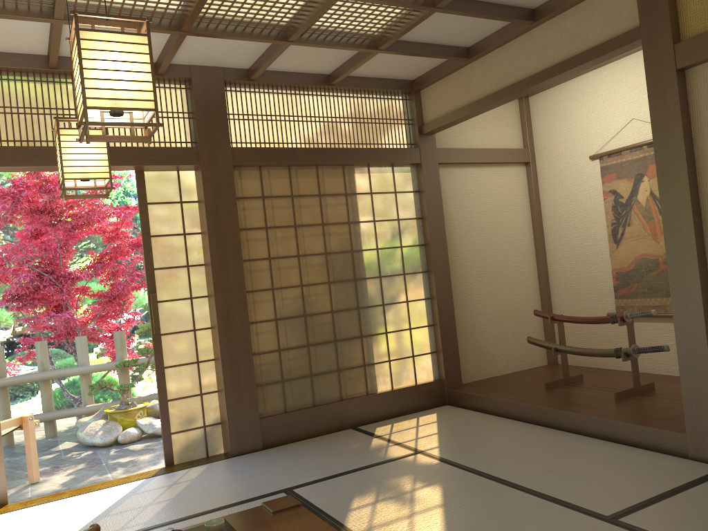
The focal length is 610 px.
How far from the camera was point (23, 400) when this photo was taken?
375 inches

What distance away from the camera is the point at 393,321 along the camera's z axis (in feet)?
18.0

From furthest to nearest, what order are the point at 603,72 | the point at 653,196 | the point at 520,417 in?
the point at 603,72
the point at 653,196
the point at 520,417

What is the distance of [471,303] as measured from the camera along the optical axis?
19.4 ft

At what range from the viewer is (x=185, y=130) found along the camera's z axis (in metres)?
4.71

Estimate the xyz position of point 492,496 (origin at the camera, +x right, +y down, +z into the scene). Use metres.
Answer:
(0.75, 1.25, 3.31)

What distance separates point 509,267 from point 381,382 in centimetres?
183

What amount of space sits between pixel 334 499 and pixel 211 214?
7.54ft

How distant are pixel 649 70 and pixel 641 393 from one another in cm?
242

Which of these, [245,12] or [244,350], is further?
[244,350]

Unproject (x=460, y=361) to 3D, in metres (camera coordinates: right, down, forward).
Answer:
(1.00, 0.91, 5.79)

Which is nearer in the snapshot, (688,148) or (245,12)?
(688,148)

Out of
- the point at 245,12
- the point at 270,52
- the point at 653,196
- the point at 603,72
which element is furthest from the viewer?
the point at 603,72

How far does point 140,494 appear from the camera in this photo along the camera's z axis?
3.97 metres

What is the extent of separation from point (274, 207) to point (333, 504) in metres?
2.47

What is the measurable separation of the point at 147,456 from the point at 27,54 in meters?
3.32

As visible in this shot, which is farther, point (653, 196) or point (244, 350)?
point (653, 196)

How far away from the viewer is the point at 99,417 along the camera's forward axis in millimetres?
6339

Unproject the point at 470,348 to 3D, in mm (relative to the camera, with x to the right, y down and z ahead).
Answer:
(1114, 790, 5863)

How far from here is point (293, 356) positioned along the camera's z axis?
5019 mm

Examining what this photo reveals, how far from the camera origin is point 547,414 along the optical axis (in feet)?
15.0

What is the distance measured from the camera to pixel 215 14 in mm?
3762

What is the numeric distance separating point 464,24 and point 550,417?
295 centimetres
